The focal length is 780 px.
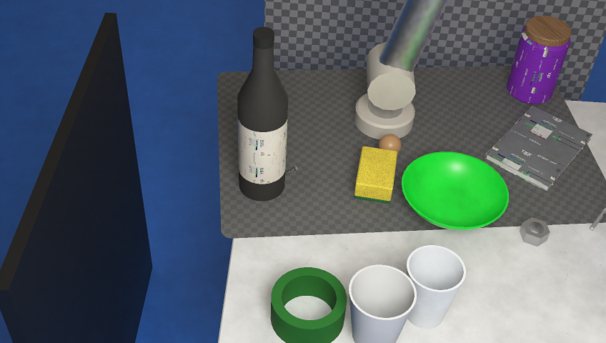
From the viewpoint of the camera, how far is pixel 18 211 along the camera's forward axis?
2.045 metres

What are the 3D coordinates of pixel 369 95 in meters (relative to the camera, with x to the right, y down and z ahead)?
(0.113, -0.129, 1.328)

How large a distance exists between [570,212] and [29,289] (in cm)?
84.5

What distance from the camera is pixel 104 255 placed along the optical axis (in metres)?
1.450

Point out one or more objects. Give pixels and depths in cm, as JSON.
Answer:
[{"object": "ball", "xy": [390, 143], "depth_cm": 133.3}]

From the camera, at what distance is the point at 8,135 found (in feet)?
7.386

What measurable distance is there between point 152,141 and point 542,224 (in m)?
1.318

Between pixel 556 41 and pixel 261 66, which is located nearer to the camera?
pixel 261 66

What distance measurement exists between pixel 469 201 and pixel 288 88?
0.416m

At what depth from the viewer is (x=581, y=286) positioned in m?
1.178

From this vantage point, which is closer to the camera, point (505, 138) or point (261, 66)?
point (261, 66)

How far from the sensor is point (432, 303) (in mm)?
1054

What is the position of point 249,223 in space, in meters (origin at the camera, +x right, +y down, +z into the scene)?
(-0.084, 0.082, 1.237)

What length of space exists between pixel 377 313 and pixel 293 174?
312 mm

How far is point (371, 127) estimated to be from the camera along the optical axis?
4.512 ft

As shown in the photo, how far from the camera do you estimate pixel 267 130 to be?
3.826 ft

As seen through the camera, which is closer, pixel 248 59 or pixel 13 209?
pixel 13 209

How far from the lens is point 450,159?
131.9 centimetres
